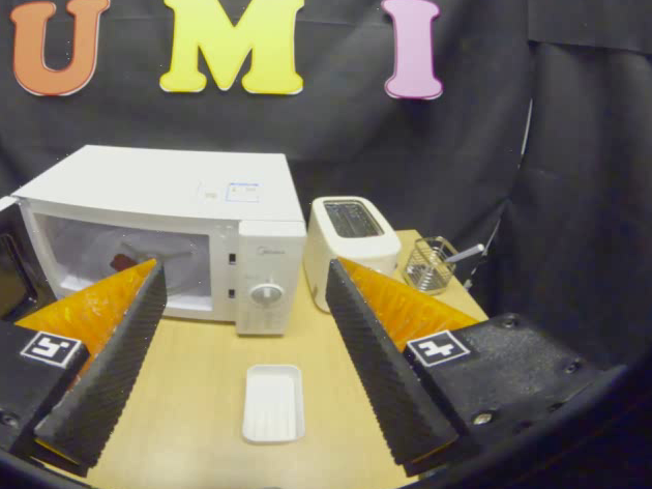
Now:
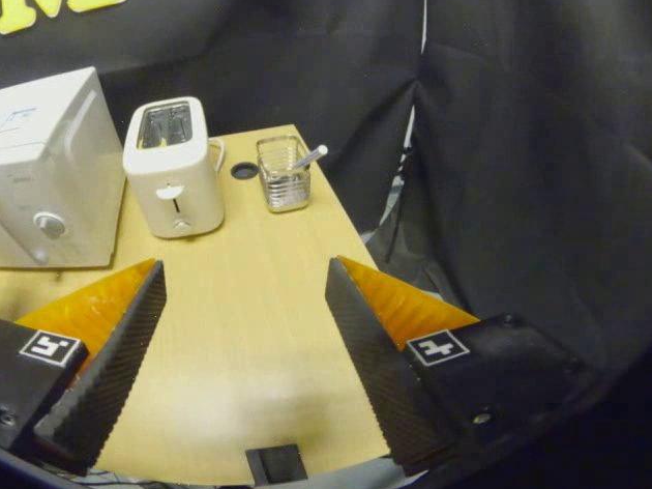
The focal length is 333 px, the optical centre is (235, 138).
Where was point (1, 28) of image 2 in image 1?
[165, 84]
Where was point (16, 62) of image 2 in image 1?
[163, 120]
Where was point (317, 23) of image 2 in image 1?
[448, 142]
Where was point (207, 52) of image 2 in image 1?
[358, 157]
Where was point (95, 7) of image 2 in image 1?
[268, 93]
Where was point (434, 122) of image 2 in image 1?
[516, 233]
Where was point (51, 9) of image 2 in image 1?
[223, 82]
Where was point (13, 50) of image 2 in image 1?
[163, 106]
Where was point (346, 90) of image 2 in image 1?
[455, 202]
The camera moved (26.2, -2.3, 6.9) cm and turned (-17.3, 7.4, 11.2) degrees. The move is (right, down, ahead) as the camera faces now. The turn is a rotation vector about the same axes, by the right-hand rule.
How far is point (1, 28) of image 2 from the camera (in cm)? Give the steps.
In image 1: (165, 84)
Lens distortion: too large to triangulate
Estimated depth ≈ 64.4 cm
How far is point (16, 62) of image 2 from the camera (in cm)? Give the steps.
In image 1: (163, 120)
Lens distortion: too large to triangulate
Estimated depth ≈ 70.0 cm
